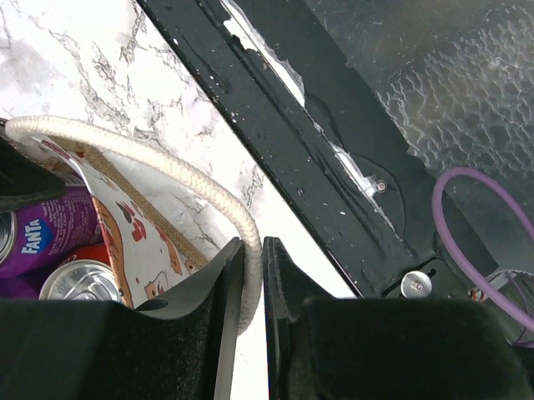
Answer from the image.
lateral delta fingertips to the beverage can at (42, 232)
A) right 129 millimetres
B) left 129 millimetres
B
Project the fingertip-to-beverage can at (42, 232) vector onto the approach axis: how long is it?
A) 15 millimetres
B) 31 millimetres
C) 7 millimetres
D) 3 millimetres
B
